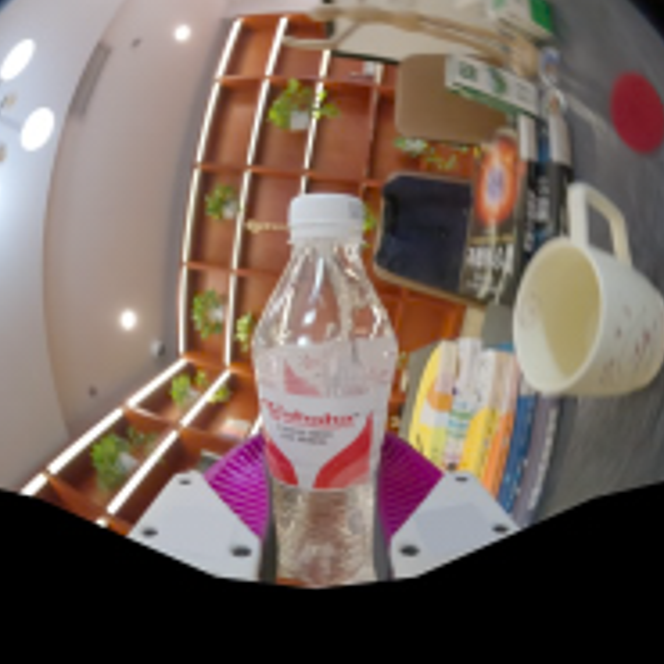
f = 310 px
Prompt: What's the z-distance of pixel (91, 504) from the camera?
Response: About 103 cm

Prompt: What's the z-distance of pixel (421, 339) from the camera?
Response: About 254 cm

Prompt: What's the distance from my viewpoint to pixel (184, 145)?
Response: About 196 cm

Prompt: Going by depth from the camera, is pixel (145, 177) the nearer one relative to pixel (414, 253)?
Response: No

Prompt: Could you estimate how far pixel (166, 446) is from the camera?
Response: About 158 cm

